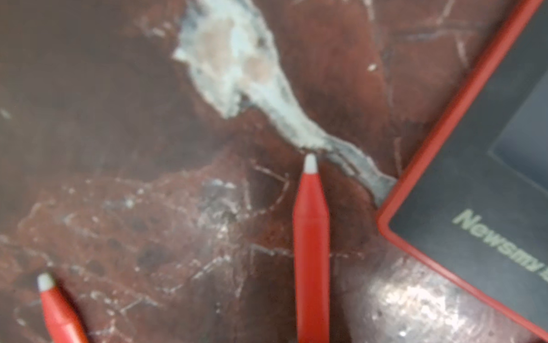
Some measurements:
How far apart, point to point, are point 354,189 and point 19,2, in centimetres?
8.3
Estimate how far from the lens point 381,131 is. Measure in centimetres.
6.9
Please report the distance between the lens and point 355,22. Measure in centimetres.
6.5
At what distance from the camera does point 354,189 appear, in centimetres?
7.4
